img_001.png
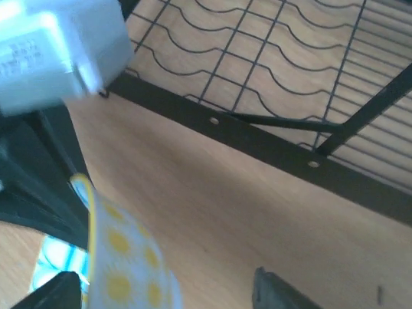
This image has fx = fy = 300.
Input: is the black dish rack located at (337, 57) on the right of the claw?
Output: Yes
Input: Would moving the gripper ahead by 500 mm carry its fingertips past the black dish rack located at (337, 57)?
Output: Yes
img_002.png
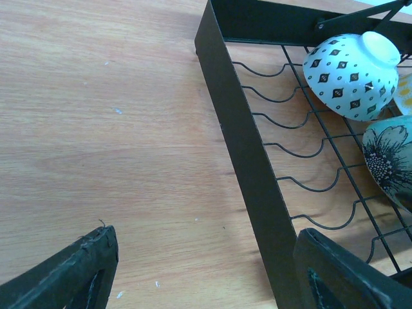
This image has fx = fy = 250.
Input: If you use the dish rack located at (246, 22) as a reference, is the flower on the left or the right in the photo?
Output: right
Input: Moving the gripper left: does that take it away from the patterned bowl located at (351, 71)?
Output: Yes
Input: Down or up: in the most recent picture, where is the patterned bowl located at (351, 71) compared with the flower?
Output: up
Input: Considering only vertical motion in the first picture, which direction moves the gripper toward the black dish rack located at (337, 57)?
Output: up
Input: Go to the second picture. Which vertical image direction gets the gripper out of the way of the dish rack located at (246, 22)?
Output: down
